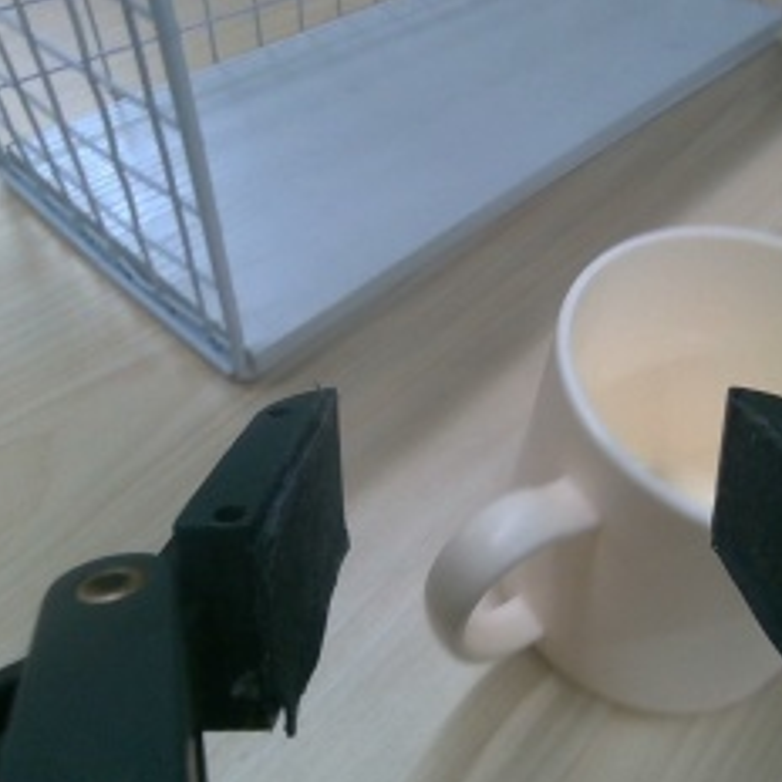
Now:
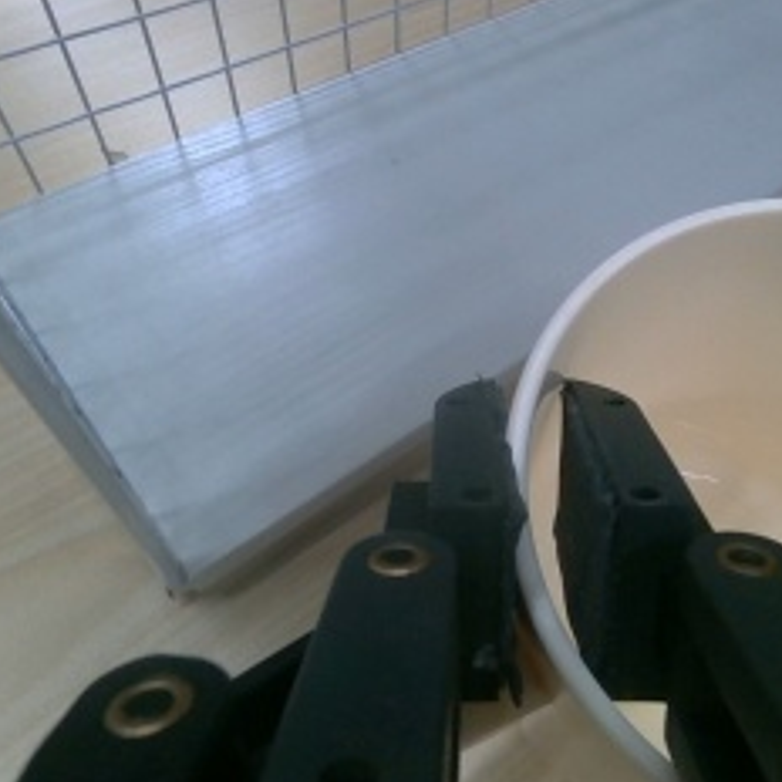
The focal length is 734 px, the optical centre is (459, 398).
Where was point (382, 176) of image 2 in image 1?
[346, 100]
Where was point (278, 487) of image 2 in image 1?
[308, 298]
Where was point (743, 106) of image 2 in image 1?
[618, 45]
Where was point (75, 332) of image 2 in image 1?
[119, 212]
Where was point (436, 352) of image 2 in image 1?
[412, 210]
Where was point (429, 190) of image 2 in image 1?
[385, 107]
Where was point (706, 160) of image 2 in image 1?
[595, 80]
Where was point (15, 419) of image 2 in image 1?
[73, 285]
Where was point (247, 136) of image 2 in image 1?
[228, 76]
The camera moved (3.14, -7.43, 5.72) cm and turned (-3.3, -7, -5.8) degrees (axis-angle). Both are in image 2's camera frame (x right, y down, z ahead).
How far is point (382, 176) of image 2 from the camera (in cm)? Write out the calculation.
Match in image 1: (346, 100)
Lens distortion: small
Corrected for the turn = (346, 100) rotated by (3.3, 7, 5.8) degrees = (468, 47)
Disparity in y = 47 - 176 = -129 px
Pixels from centre = 47 - 398 = -351 px
Depth = (focal length * move down - pixels from centre * move ahead) / disparity = (734 * (-7.43) - (-351) * 5.72) / (-129) = (-5453.62 - (-2007.72)) / (-129) = -3445.9 / (-129) = 26.7 cm
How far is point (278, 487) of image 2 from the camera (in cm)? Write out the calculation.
Match in image 1: (308, 298)
Lens distortion: small
Corrected for the turn = (308, 298) rotated by (3.3, 7, 5.8) degrees = (411, 246)
Disparity in y = 246 - 487 = -241 px
Pixels from centre = 246 - 398 = -152 px
Depth = (focal length * move down - pixels from centre * move ahead) / disparity = (734 * (-7.43) - (-152) * 5.72) / (-241) = (-5453.62 - (-869.44)) / (-241) = -4584.18 / (-241) = 19.0 cm
